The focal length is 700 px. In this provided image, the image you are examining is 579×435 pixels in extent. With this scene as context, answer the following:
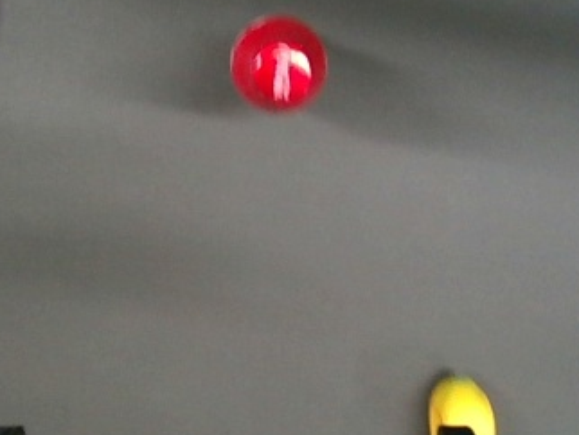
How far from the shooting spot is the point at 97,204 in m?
0.490

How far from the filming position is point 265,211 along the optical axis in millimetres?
496

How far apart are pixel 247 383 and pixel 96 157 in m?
0.203

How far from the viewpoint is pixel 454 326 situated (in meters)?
0.522

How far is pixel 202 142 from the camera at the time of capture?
0.482 metres

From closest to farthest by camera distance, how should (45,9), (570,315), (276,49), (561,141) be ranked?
(276,49), (45,9), (561,141), (570,315)

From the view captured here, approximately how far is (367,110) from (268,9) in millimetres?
96

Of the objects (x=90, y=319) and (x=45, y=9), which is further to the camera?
(x=90, y=319)

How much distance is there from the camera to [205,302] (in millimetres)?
511

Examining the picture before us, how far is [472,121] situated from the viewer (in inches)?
19.15

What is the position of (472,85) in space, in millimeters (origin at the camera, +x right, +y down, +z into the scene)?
(126, -92, 480)

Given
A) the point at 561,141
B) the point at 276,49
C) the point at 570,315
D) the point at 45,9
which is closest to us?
the point at 276,49

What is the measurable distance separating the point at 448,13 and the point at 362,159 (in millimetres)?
114

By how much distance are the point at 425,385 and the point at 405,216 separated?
0.440ft

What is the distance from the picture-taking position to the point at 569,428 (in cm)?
54.6

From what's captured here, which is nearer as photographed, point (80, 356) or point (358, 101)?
point (358, 101)

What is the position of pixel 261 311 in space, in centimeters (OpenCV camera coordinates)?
(-2.1, 7.0, 51.4)

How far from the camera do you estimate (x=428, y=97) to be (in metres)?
0.481

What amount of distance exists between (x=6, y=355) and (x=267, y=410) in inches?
7.93

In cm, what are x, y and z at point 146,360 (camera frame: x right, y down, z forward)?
(-10.8, 10.7, 52.0)

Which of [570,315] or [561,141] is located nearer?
[561,141]

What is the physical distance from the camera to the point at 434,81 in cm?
47.9

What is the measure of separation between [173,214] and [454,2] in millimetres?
242
